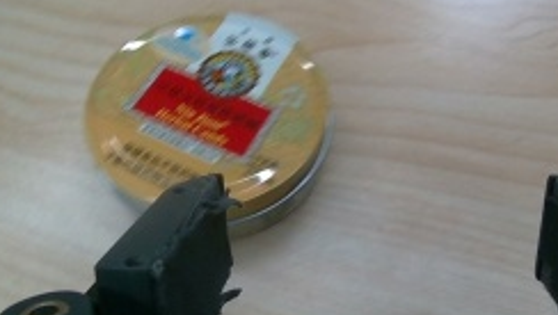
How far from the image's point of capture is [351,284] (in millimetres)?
141

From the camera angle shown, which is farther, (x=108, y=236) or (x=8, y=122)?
(x=8, y=122)

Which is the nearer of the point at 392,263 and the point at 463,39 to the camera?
the point at 392,263

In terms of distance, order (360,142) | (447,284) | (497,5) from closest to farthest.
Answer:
(447,284) < (360,142) < (497,5)

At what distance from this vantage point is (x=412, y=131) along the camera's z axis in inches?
6.52

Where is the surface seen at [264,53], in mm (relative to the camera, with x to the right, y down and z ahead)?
(-4, -32, 156)

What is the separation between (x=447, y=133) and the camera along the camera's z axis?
0.164 metres

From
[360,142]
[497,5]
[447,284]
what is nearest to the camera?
[447,284]

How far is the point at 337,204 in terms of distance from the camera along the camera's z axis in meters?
0.154

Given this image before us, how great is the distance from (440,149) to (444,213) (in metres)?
0.023

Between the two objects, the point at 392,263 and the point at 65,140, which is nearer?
the point at 392,263

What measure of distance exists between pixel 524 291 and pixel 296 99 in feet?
0.287

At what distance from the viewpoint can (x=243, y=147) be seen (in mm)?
139

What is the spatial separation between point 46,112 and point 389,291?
0.127 m

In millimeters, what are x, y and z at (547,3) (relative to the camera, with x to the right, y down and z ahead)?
(110, -63, 193)

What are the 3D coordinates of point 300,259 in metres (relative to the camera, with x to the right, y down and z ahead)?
(0.007, 0.030, 0.146)

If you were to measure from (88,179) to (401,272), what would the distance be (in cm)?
10.1

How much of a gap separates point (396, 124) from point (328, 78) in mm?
30

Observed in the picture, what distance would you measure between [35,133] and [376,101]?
0.114 metres

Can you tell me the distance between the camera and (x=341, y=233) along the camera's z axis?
0.489ft

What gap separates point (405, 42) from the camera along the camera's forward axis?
186mm

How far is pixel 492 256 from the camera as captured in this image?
142mm

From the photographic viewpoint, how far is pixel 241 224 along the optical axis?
0.460ft
